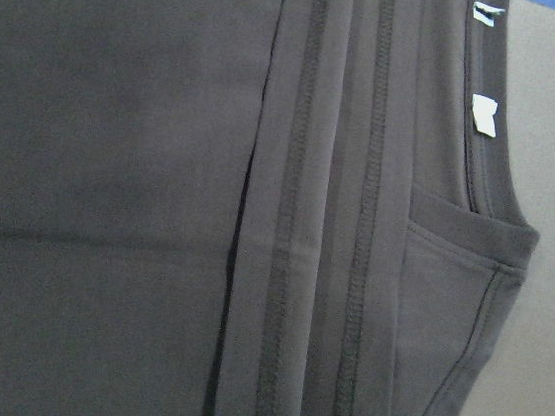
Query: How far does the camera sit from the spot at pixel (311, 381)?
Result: approx. 17.5 cm
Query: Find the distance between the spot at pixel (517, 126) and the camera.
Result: approx. 22.0 cm
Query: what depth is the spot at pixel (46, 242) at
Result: approx. 16.4 cm
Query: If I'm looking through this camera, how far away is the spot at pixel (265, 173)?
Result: approx. 18.6 cm
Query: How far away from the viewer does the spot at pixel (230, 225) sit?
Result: approx. 17.9 cm
